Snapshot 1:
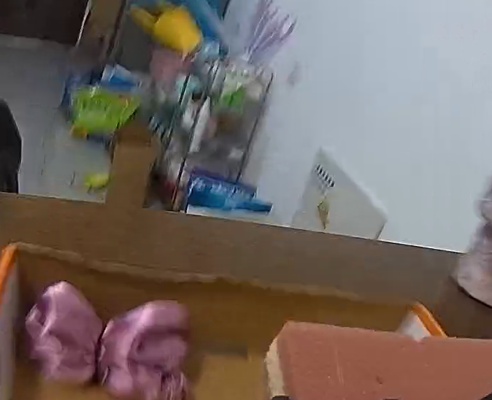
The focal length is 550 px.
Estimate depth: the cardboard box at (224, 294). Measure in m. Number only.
0.39

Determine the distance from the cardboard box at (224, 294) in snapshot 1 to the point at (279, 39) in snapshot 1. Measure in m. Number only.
1.84

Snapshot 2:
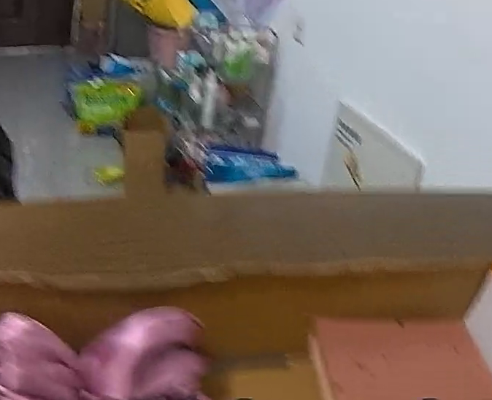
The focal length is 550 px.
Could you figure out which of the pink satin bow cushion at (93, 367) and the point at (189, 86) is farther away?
point at (189, 86)

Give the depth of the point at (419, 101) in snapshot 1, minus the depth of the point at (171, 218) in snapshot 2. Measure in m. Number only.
0.77

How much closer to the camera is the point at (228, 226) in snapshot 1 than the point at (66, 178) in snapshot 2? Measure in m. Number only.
1.58

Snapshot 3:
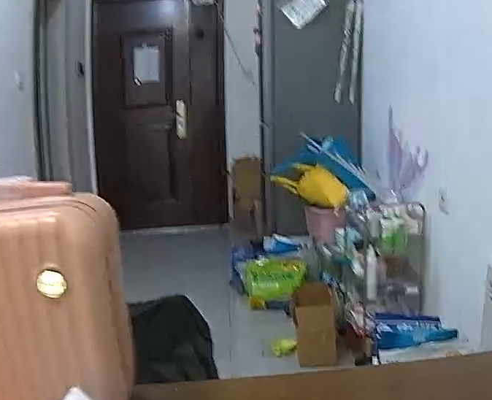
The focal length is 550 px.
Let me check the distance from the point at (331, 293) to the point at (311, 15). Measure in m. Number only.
1.54

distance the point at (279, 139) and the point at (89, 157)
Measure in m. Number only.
2.21

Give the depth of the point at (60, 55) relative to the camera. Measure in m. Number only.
3.88

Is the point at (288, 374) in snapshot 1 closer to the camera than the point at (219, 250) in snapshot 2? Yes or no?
Yes.

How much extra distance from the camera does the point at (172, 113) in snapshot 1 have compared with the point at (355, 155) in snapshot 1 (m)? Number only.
0.90

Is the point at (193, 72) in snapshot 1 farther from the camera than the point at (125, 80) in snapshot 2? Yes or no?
No.

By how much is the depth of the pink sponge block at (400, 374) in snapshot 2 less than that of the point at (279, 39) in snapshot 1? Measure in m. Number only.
1.81

